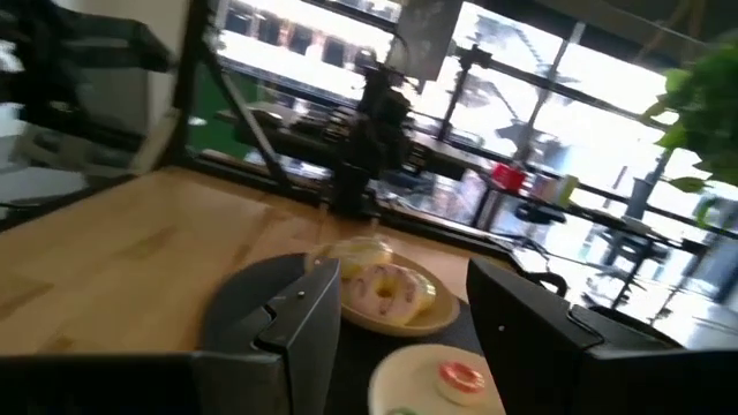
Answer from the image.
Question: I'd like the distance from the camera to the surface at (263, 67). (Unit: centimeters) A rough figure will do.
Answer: 334 cm

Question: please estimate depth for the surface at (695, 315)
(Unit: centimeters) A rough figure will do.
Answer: 347 cm

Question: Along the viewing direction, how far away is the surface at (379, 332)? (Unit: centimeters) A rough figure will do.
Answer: 41 cm

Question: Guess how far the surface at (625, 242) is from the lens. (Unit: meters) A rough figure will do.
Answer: 3.31 m

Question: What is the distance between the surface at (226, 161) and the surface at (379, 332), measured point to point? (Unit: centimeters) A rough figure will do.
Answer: 55 cm

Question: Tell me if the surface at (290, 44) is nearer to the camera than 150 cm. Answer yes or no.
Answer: No

